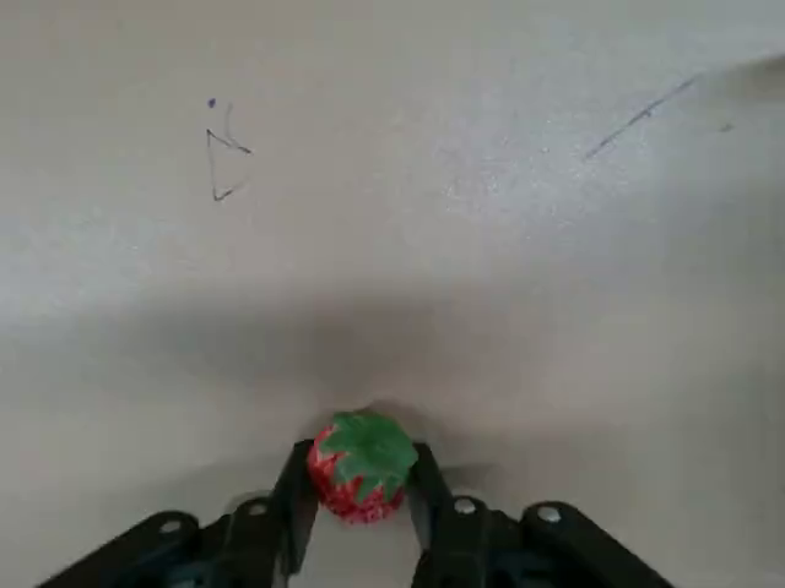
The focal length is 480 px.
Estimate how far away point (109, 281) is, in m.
0.153
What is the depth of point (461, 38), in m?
0.141
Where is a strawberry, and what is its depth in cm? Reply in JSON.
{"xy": [363, 456], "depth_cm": 12.9}
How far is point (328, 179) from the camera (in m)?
0.147
